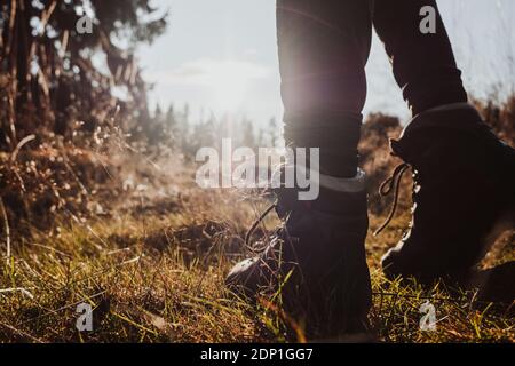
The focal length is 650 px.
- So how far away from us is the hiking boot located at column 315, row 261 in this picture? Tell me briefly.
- It's about 69.5 centimeters away.
